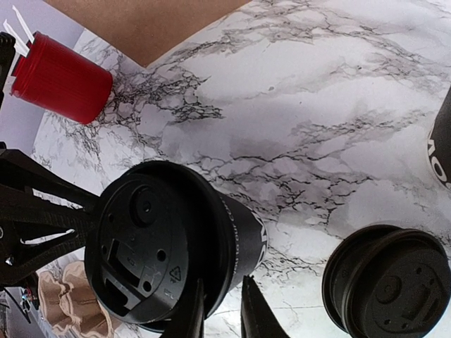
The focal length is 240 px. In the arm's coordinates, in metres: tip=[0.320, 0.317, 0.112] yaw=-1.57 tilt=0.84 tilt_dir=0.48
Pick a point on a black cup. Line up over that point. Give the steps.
Black cup: at (171, 232)
Spot straight below the gripper: (223, 289)
Gap right in the picture ≈ -0.015 m
Gap up in the picture ≈ 0.025 m
Picture right, in the arm's axes = (cos(yaw), sin(yaw)) = (cos(-1.57), sin(-1.57)) = (0.001, -1.000)
Picture up, in the arm's axes = (-sin(yaw), cos(yaw)) = (1.000, 0.001)
Move = gap right * picture right + gap up * picture up = -0.015 * (0.001, -1.000) + 0.025 * (1.000, 0.001) = (0.025, 0.015) m
Target = tip + move = (0.320, 0.317) + (0.025, 0.015) = (0.345, 0.332) m
Distance to move = sqrt(0.025^2 + 0.015^2) = 0.029 m
Lined up before the move (within 0.02 m)? 0.029 >= 0.02, so no
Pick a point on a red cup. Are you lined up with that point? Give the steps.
Red cup: at (57, 80)
Spot straight below the gripper: (223, 289)
Gap right in the picture ≈ -0.266 m
Gap up in the picture ≈ 0.222 m
Picture right, in the arm's axes = (cos(yaw), sin(yaw)) = (cos(-1.57), sin(-1.57)) = (0.001, -1.000)
Picture up, in the arm's axes = (-sin(yaw), cos(yaw)) = (1.000, 0.001)
Move = gap right * picture right + gap up * picture up = -0.266 * (0.001, -1.000) + 0.222 * (1.000, 0.001) = (0.222, 0.266) m
Target = tip + move = (0.320, 0.317) + (0.222, 0.266) = (0.542, 0.583) m
Distance to move = sqrt(0.222^2 + 0.266^2) = 0.346 m
Lined up (within 0.02 m)? 0.346 >= 0.02, so no
